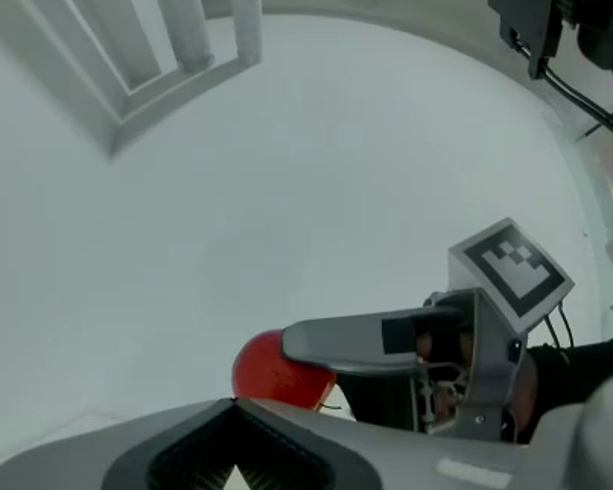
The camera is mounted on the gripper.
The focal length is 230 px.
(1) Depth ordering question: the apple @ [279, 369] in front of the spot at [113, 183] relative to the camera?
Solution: Yes.
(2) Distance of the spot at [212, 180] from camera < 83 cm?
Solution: Yes.
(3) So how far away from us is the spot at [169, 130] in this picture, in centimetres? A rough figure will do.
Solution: Roughly 64 cm from the viewpoint.
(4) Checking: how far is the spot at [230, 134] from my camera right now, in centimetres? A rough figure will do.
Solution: That's 66 cm.
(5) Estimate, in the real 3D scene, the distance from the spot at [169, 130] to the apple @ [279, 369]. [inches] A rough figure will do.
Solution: Close to 31 in.
